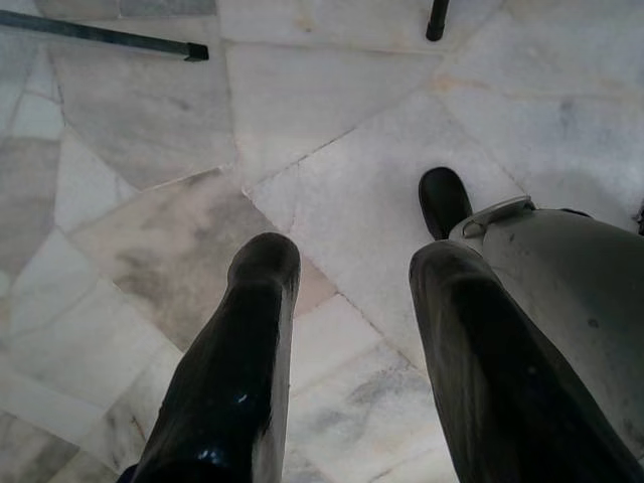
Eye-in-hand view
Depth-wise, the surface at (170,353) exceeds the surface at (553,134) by 17.2 cm.
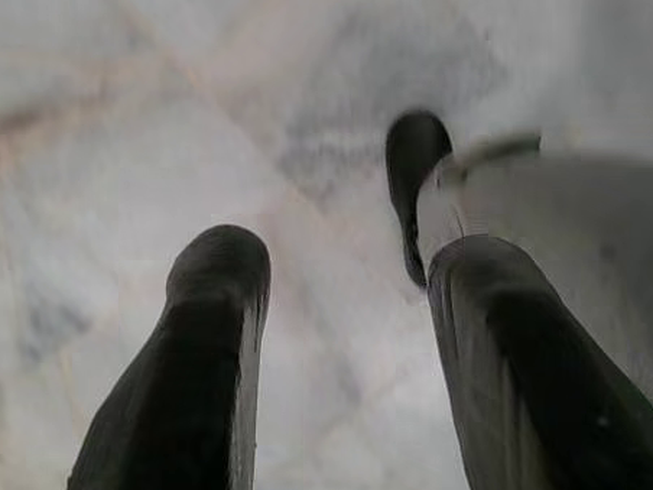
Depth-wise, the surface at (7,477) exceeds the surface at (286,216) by 11.2 cm.
